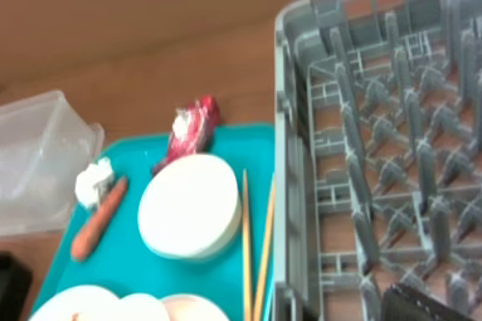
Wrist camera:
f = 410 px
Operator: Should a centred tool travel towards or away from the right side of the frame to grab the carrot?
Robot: away from
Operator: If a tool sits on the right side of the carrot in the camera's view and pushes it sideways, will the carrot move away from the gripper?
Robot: yes
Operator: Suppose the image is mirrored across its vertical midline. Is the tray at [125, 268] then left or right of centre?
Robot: right
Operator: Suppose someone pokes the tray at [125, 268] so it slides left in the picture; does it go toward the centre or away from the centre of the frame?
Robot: away from the centre
